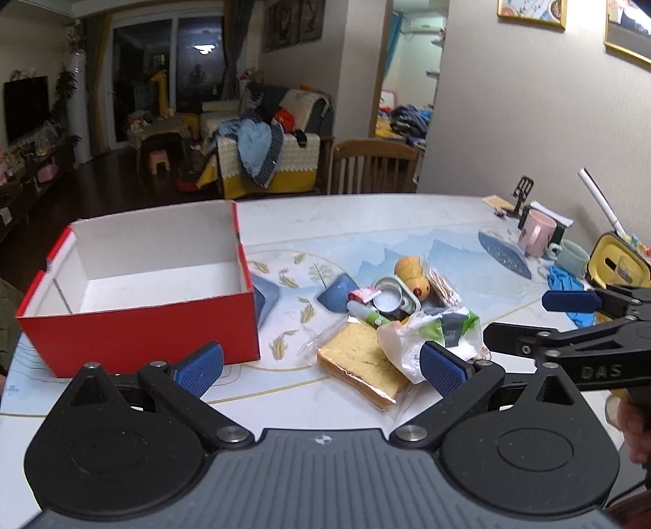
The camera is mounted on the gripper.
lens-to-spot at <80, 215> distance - 2.016 metres
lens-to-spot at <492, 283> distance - 0.515 metres
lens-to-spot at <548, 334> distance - 0.131 metres
